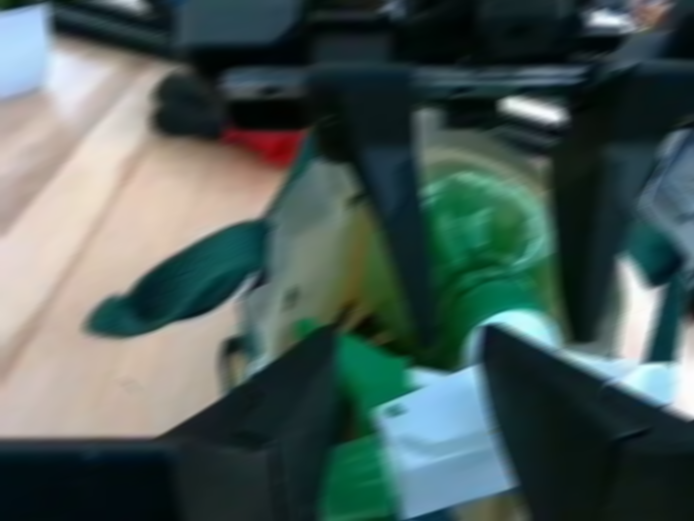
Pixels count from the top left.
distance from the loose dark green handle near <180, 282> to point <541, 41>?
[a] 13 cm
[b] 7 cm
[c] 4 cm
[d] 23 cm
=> a
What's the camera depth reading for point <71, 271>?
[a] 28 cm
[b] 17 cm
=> a
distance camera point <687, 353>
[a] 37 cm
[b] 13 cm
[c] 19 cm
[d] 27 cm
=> a
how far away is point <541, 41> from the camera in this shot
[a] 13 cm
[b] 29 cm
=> a
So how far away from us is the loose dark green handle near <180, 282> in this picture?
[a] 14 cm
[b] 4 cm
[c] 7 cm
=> a
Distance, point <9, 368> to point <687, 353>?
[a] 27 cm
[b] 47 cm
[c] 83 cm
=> b
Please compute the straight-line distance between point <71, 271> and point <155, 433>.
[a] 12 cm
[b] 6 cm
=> a
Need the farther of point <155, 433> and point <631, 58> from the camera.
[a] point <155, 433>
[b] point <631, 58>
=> a
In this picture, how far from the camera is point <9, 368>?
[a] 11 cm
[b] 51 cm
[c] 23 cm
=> c
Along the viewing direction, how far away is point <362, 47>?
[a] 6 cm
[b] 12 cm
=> b
